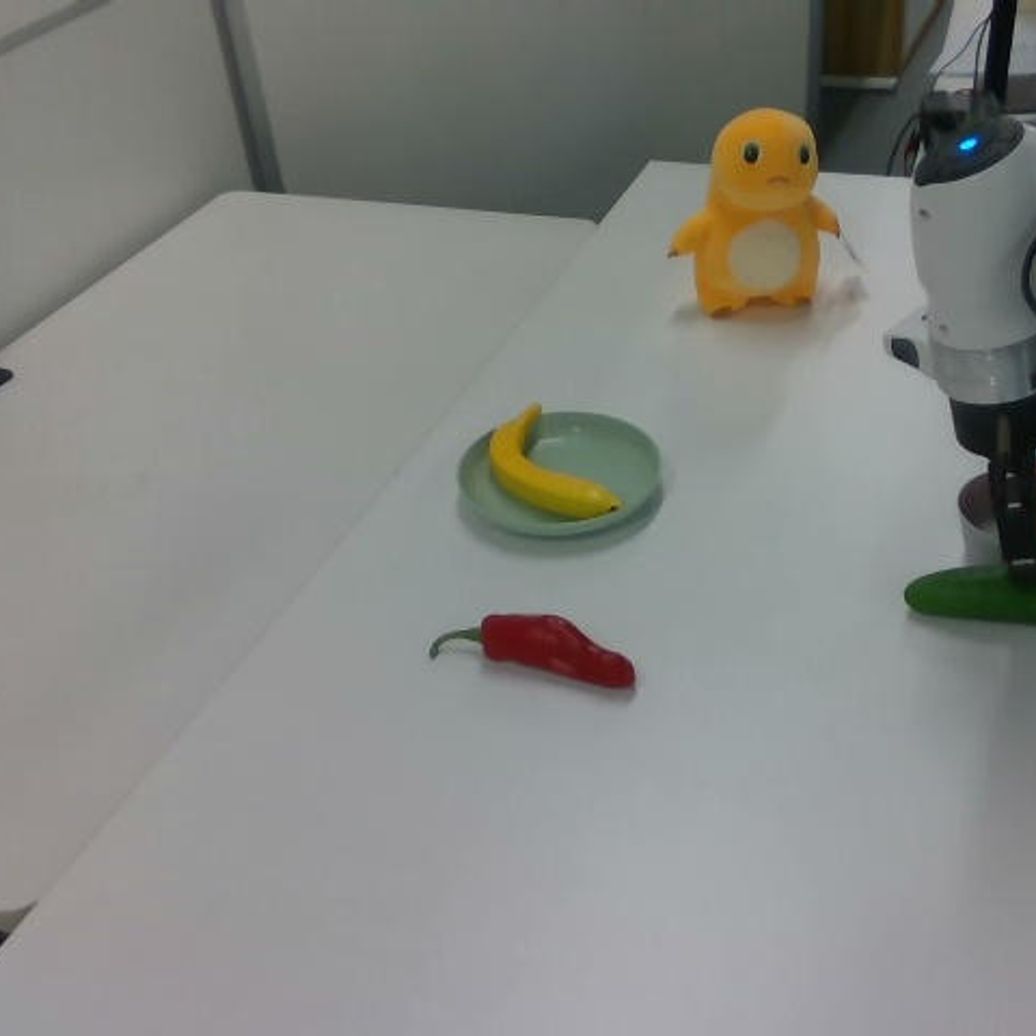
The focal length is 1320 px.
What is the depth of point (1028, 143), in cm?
82.8
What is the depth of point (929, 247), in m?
0.865
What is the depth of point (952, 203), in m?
0.834
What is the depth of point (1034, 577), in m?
1.014
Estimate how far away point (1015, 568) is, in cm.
101.2
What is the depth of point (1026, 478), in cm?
96.3
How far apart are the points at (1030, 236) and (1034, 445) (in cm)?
16.9
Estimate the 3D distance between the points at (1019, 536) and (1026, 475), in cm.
4.4
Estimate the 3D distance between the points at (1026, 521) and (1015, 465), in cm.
4.2
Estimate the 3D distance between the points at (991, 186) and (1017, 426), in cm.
19.0
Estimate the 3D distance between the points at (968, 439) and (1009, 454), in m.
0.031
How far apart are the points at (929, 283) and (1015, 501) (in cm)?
17.7
